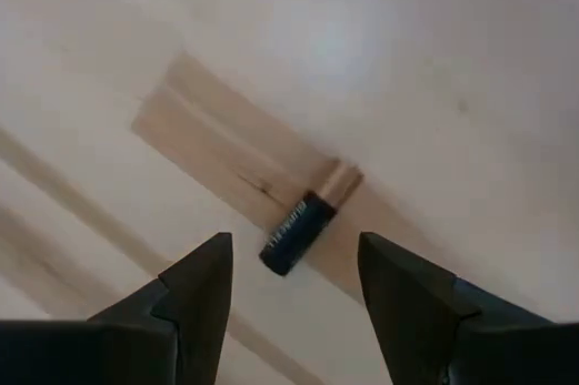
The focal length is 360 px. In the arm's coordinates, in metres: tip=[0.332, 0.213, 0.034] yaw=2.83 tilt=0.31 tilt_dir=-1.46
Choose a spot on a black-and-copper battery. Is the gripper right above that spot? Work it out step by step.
Black-and-copper battery: pixel (306, 221)
Spot straight below the gripper: (297, 232)
Error right in the picture ≈ 0.003 m
Error up in the picture ≈ 0.005 m
Picture right, in the arm's axes = (cos(yaw), sin(yaw)) = (cos(2.83), sin(2.83)) = (-0.952, 0.307)
Picture up, in the arm's axes = (-sin(yaw), cos(yaw)) = (-0.307, -0.952)
Move = error right * picture right + error up * picture up = 0.003 * (-0.952, 0.307) + 0.005 * (-0.307, -0.952) = (-0.004, -0.004) m
Goal = tip + move = (0.332, 0.213) + (-0.004, -0.004) = (0.328, 0.209) m
Distance to move = sqrt((-0.004)^2 + (-0.004)^2) = 0.006 m
Lined up (within 0.02 m)? 0.006 < 0.02, so yes
